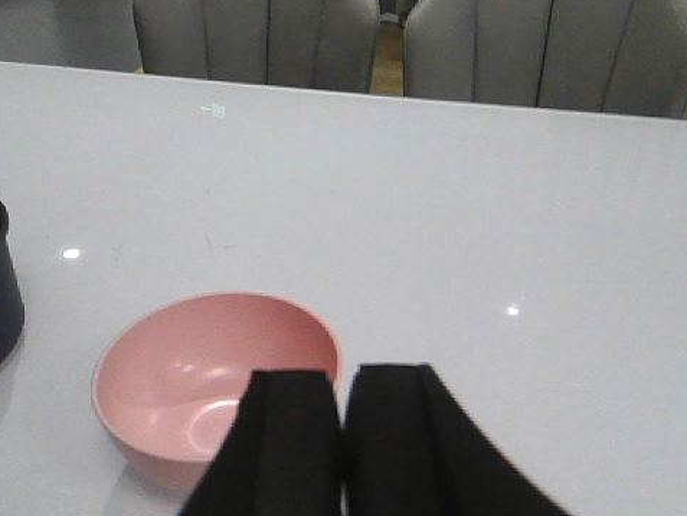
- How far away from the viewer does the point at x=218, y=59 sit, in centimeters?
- Approx. 140.9 centimetres
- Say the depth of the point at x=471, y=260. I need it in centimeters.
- Approx. 58.9 centimetres
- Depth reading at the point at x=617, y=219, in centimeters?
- Approx. 64.7 centimetres
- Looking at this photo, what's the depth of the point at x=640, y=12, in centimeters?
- Approx. 114.6 centimetres
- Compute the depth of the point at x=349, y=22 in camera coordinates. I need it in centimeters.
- Approx. 125.3 centimetres
